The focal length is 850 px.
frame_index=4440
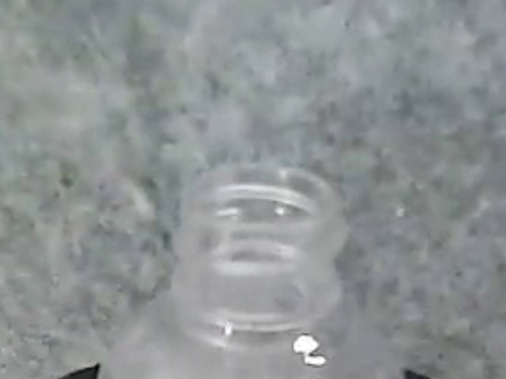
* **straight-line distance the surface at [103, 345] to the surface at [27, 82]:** 0.044 metres.
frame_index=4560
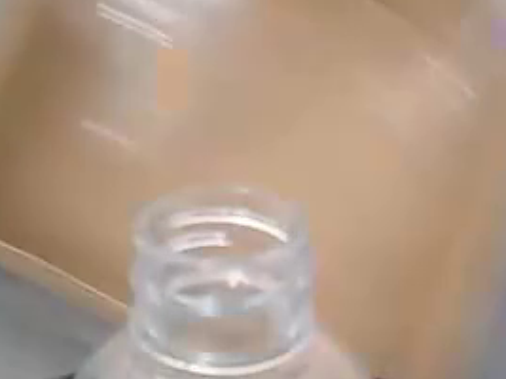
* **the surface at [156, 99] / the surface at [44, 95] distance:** 0.038 metres.
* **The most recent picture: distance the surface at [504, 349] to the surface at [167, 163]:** 0.138 metres.
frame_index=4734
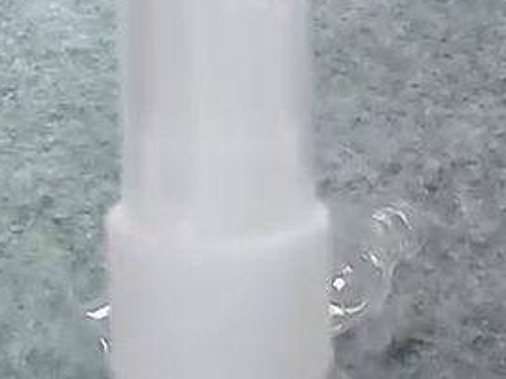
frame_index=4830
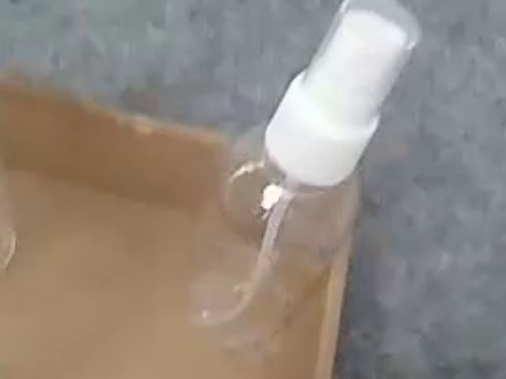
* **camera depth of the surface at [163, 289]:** 0.342 metres.
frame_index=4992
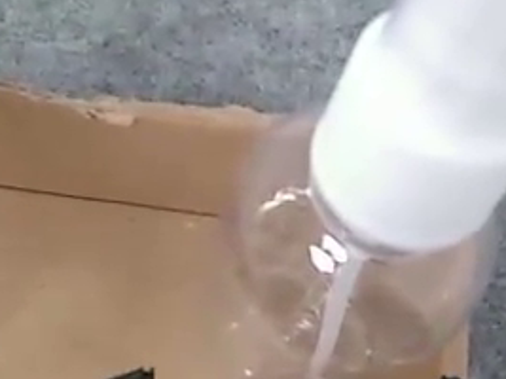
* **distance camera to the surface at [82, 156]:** 0.230 metres.
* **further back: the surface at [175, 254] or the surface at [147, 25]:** The surface at [147, 25].
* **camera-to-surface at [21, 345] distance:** 0.235 metres.
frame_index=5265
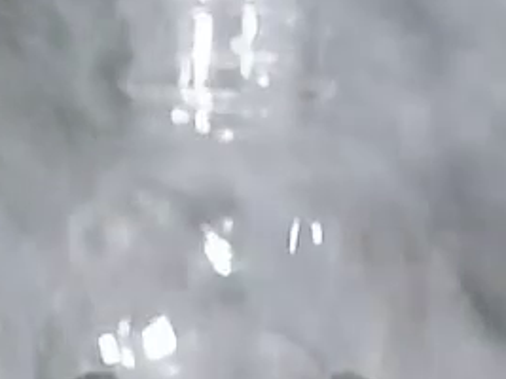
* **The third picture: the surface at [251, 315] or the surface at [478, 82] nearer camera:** The surface at [251, 315].
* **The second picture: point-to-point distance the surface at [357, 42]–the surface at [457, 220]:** 0.077 metres.
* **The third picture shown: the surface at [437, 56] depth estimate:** 0.395 metres.
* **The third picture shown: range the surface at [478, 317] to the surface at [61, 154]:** 0.170 metres.
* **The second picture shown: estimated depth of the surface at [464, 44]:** 0.339 metres.
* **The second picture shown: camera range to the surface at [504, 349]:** 0.304 metres.
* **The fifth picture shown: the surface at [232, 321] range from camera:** 0.240 metres.
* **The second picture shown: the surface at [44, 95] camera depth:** 0.296 metres.
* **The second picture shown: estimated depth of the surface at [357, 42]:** 0.330 metres.
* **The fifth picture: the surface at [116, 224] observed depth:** 0.250 metres.
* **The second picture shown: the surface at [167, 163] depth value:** 0.300 metres.
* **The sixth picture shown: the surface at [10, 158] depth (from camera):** 0.145 metres.
